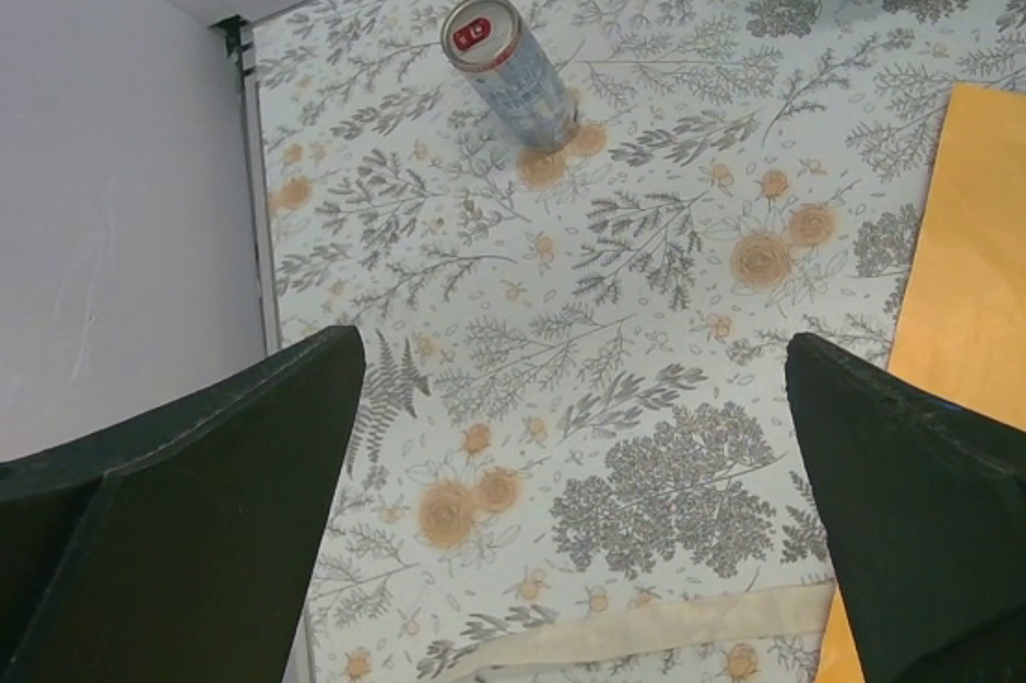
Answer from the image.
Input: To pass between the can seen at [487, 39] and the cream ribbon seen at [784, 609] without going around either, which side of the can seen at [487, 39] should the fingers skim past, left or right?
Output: Right
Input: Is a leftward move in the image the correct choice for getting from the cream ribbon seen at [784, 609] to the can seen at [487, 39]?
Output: Yes
